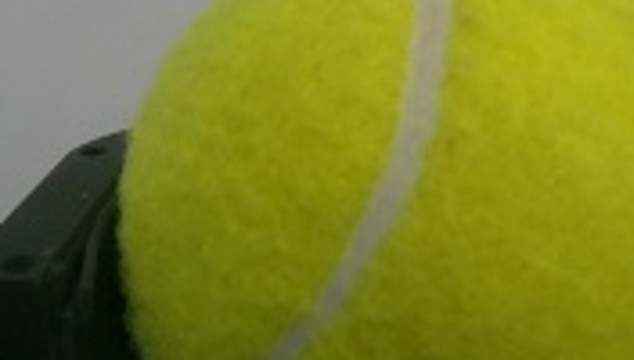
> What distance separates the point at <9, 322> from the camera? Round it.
about 7 cm
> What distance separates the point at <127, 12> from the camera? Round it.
about 22 cm
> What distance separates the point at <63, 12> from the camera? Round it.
about 21 cm
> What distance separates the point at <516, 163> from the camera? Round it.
about 5 cm
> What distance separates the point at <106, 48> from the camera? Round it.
about 21 cm
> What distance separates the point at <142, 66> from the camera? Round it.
about 21 cm
